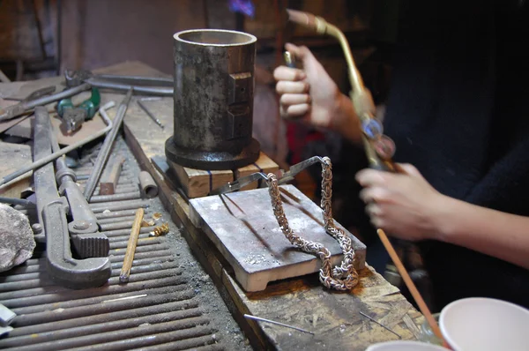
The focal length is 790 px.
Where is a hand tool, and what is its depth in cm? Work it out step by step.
Pixel: (58, 220)
Opposite edges: (35, 108), (79, 287)
Size in pixels = sqrt((79 - 35)^2 + (287 - 108)^2) = 184 px
Physical size: about 23.9 cm
Depth = focal length * physical size / size in pixels = 790 * 23.9 / 184 = 102.6 cm
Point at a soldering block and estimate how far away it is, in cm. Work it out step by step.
Pixel: (265, 236)
Opposite edges: (189, 215), (364, 257)
Size in pixels = sqrt((364 - 189)^2 + (257 - 215)^2) = 180 px
Physical size: about 23.4 cm
Depth = focal length * physical size / size in pixels = 790 * 23.4 / 180 = 102.7 cm
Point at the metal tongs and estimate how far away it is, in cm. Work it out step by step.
Pixel: (264, 176)
Opposite edges: (210, 192), (323, 160)
Size in pixels = sqrt((323 - 210)^2 + (192 - 160)^2) = 117 px
Physical size: about 16.0 cm
Depth = focal length * physical size / size in pixels = 790 * 16.0 / 117 = 108.0 cm
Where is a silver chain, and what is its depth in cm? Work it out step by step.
Pixel: (327, 270)
Opposite edges: (272, 173), (348, 289)
Size in pixels = sqrt((348 - 272)^2 + (289 - 173)^2) = 139 px
Physical size: about 17.3 cm
Depth = focal length * physical size / size in pixels = 790 * 17.3 / 139 = 98.3 cm
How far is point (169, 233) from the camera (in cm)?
116.4
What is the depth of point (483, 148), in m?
1.10
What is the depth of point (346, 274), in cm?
97.9
